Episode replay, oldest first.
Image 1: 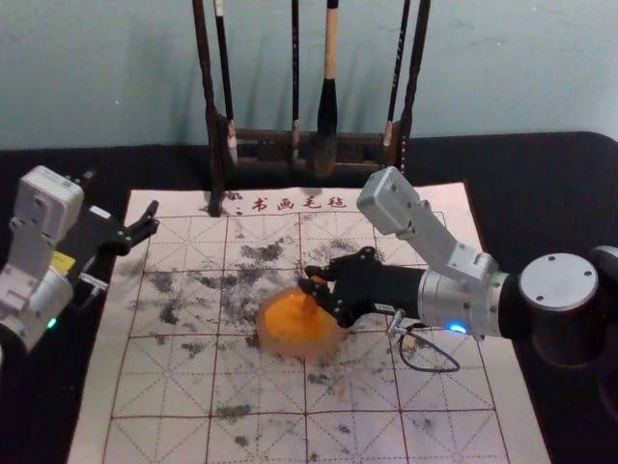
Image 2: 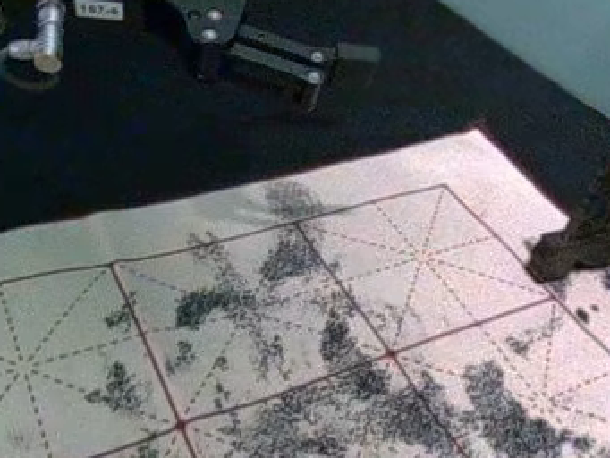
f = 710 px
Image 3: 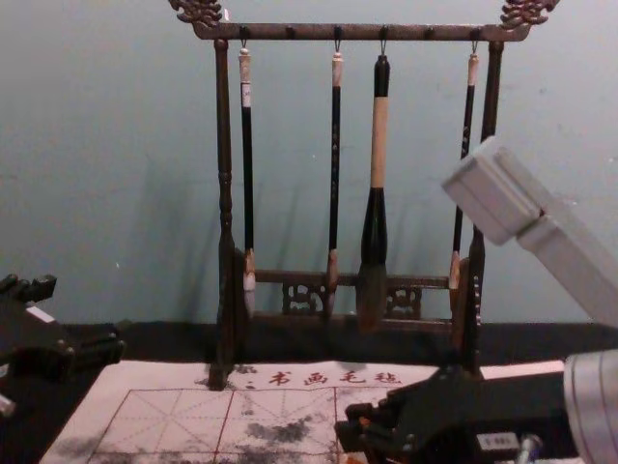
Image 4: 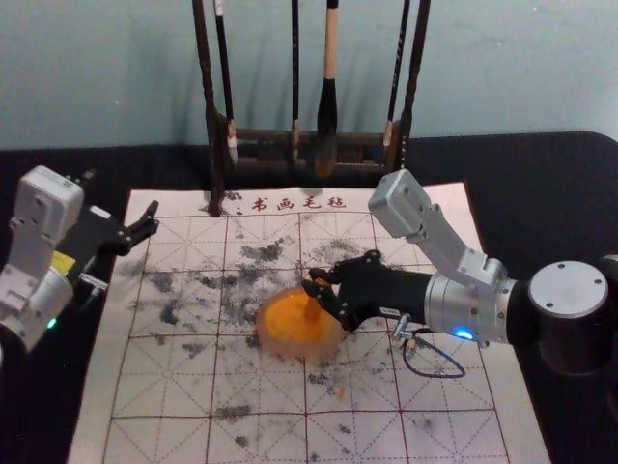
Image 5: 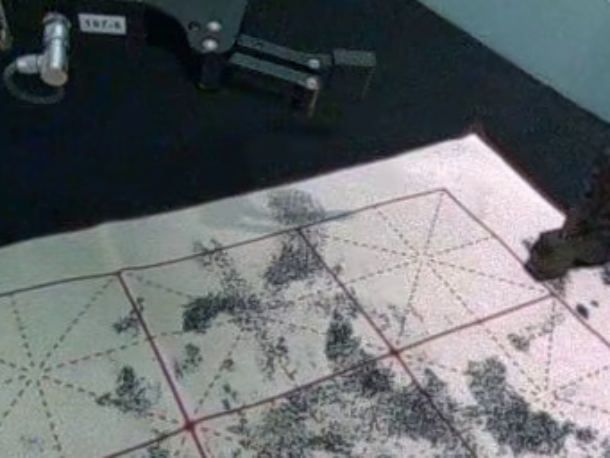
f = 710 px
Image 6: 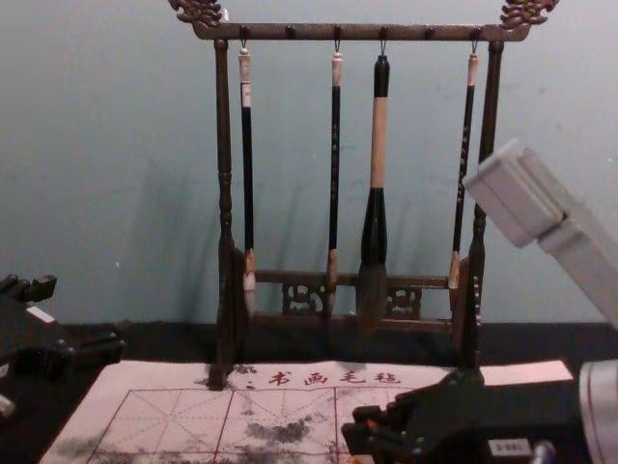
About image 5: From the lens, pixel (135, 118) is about 45.9 centimetres away.
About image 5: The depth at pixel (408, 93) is 51.0 centimetres.
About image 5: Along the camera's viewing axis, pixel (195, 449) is 27.2 centimetres out.
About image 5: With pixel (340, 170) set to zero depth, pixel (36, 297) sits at -9.8 centimetres.
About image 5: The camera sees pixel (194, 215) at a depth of 38.7 centimetres.
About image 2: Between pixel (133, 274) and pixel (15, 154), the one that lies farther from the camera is pixel (15, 154).
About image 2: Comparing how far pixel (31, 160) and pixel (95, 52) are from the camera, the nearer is pixel (31, 160).
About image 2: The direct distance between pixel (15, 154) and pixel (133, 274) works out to 11.7 centimetres.
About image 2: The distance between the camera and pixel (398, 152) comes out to 43.5 centimetres.
